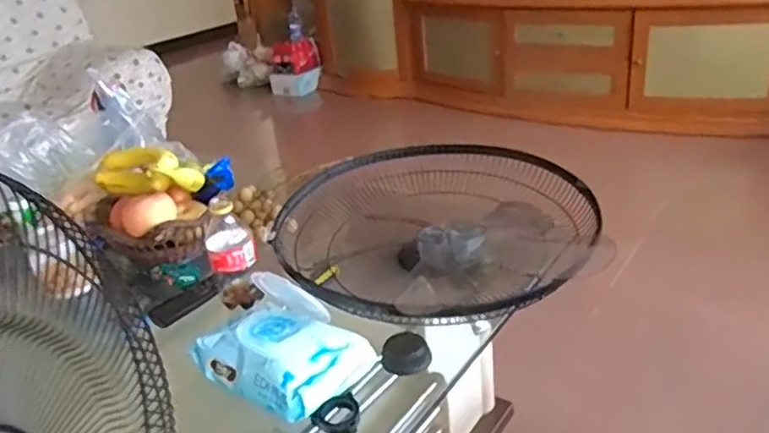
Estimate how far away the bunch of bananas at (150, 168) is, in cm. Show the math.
Edges: (94, 179), (203, 174)
Real size ≈ 17.6 cm
Apparent size = √((203 − 94)² + (179 − 174)²) = 109 px
Focal length ≈ 620 px
Depth = focal length × real size ÷ apparent size = 620 × 17.6 ÷ 109 = 100.1 cm
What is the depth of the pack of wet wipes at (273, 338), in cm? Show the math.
Edges: (252, 273), (371, 369)
Real size ≈ 16.7 cm
Apparent size = √((371 − 252)² + (369 − 273)²) = 153 px
Depth = focal length × real size ÷ apparent size = 620 × 16.7 ÷ 153 = 67.7 cm
